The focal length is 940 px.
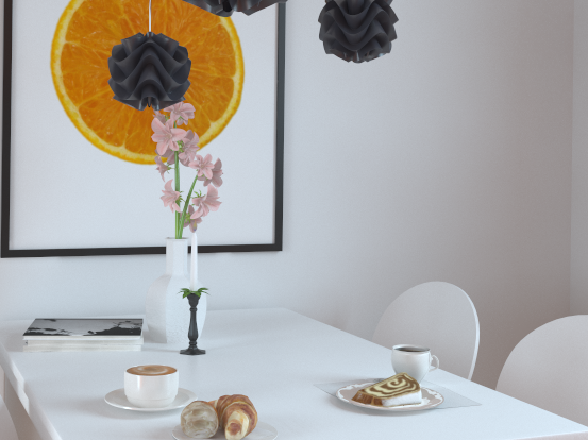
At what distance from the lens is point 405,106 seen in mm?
2908

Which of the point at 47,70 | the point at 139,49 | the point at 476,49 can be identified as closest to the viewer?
the point at 139,49

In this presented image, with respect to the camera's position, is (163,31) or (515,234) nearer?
(163,31)

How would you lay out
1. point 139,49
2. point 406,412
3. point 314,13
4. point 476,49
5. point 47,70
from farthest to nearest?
1. point 476,49
2. point 314,13
3. point 47,70
4. point 139,49
5. point 406,412

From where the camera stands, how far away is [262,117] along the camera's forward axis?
2.71m

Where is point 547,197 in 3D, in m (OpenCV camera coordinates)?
(0.83, -0.08, 3.15)

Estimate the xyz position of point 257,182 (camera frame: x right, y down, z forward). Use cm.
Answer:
(-10, -11, 271)

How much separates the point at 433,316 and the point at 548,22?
112 centimetres

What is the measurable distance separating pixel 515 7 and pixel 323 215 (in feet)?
3.10

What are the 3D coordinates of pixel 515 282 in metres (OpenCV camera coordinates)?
(0.71, 0.20, 3.12)

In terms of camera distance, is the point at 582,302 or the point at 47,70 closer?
the point at 47,70

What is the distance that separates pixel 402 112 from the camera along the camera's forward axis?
291 centimetres

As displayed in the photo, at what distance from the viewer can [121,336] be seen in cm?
208

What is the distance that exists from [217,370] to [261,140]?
94cm

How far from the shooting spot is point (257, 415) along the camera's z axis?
1.62m

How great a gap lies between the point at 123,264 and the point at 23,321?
31 centimetres

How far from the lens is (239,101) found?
2673 millimetres

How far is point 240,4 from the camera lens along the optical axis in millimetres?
1915

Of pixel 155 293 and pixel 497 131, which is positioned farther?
pixel 497 131

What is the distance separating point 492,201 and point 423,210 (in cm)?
26

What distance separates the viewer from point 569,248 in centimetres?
320

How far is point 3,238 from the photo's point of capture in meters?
2.42

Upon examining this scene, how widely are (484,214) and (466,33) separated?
1.89ft
